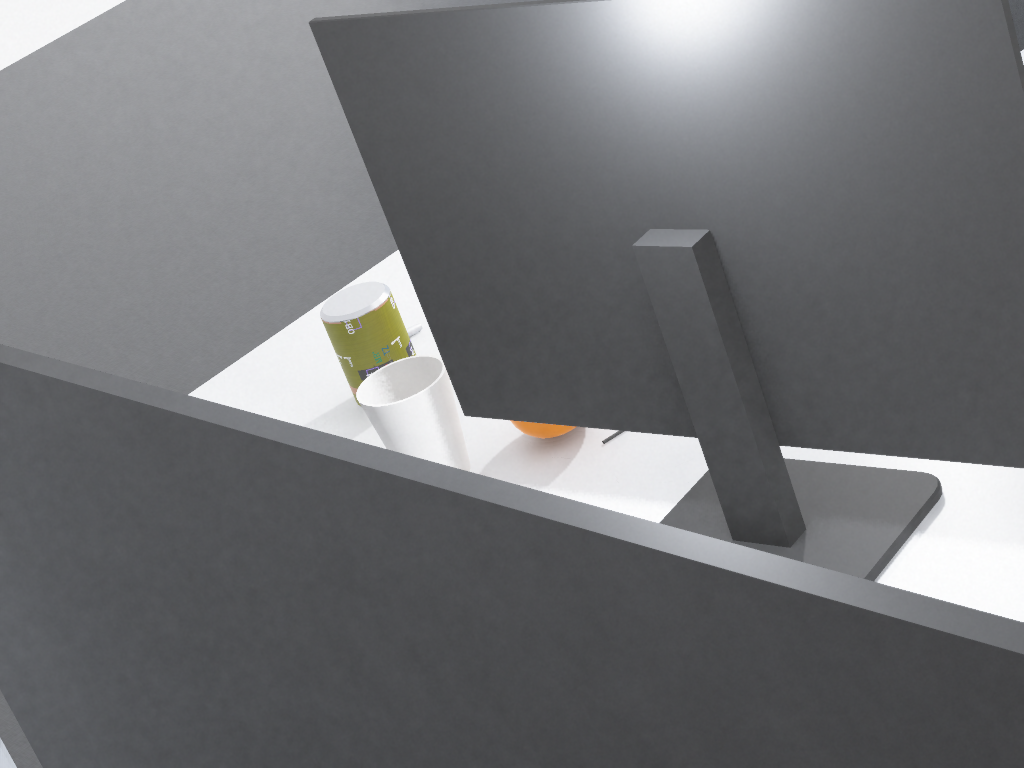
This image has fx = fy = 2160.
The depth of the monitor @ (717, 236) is 1.58 m.
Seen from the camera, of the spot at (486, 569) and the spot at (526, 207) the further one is the spot at (526, 207).
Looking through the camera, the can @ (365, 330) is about 2.11 m away.
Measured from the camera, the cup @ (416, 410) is 1.92 m away.
